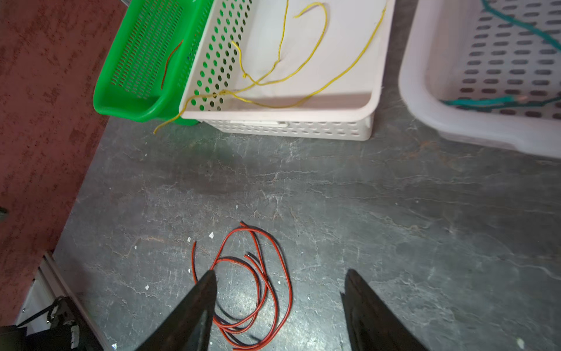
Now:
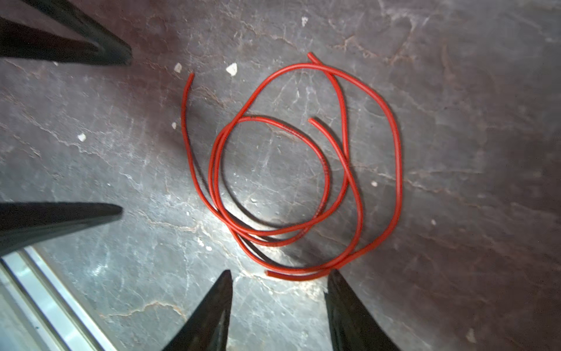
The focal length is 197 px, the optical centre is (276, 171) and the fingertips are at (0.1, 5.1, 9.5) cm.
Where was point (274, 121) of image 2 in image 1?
[232, 258]
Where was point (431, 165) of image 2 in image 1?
[300, 266]
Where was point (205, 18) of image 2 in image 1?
[198, 213]
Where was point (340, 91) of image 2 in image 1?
[255, 238]
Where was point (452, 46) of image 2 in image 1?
[293, 207]
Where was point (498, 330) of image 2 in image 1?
out of view
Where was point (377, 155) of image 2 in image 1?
[277, 266]
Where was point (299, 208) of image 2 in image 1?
[249, 306]
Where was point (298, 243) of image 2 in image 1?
[252, 328]
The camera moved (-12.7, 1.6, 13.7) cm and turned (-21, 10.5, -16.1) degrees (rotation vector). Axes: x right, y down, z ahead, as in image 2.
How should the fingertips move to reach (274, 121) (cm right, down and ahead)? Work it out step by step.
Same point in image 1: (232, 258)
Lens distortion: small
Corrected for the turn = (232, 258) rotated by (21, -10.5, 16.1) degrees = (184, 164)
Shift in x = 184 - 274 = -90 px
Pixels from centre = 184 - 276 = -92 px
Depth = (focal length * move right - pixels from centre * move ahead) / shift = (197 * (-12.7) - (-92) * 13.7) / (-90) = (-2501.9 - (-1260.4)) / (-90) = -1241.5 / (-90) = 13.8 cm
Right of the camera: about -0.2 cm
Down from the camera: about -3.3 cm
From the fingertips = (right, down, depth) - fingertips = (-0.2, -3.3, 13.8) - (0.1, 5.1, 9.5) = (-0.3, -8.4, 4.3) cm
Between the fingers? no
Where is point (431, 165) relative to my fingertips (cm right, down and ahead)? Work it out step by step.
Same point in image 1: (300, 266)
Lens distortion: small
Corrected for the turn = (300, 266) rotated by (21, -10.5, 16.1) degrees = (248, 186)
Shift in x = 248 - 431 = -183 px
Pixels from centre = 248 - 276 = -28 px
Depth = (focal length * move right - pixels from centre * move ahead) / shift = (197 * (-12.7) - (-28) * 13.7) / (-183) = (-2501.9 - (-383.6)) / (-183) = -2118.3 / (-183) = 11.6 cm
Right of the camera = (x - centre x) * depth / focal length = (431 - 276) * 11.6 / 197 = 9.1 cm
Down from the camera = (y - centre y) * depth / focal length = (165 - 171) * 11.6 / 197 = -0.4 cm
From the fingertips = (right, down, depth) - fingertips = (9.1, -0.4, 11.6) - (0.1, 5.1, 9.5) = (9.0, -5.5, 2.1) cm
Between the fingers? no
